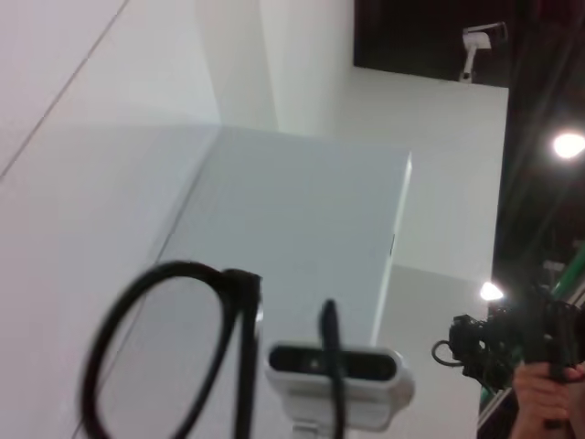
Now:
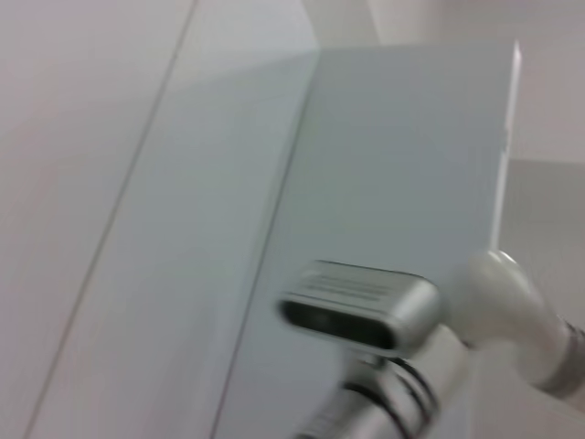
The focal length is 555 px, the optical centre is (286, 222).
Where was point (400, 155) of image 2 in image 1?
[289, 244]
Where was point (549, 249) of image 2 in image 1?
[410, 358]
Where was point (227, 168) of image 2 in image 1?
[98, 228]
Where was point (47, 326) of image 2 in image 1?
out of view
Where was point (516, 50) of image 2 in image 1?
[409, 162]
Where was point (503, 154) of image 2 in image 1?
[388, 259]
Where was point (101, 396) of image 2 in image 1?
out of view
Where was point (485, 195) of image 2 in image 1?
[368, 298]
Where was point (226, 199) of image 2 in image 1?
[90, 263]
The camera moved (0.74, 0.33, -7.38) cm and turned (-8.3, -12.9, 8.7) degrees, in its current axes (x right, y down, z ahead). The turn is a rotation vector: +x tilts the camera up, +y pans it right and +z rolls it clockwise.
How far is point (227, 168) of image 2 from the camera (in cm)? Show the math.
Same point in image 1: (98, 228)
Lens distortion: small
With the camera's turn undone = (98, 228) rotated by (8.3, 12.9, -8.7) degrees = (226, 167)
Parallax in x = 226 - 227 = -1 px, too small to triangulate
Estimated depth ≈ 88.1 cm
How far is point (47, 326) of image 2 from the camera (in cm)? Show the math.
Same point in image 1: out of view, so can't triangulate
Estimated depth ≈ 58.5 cm
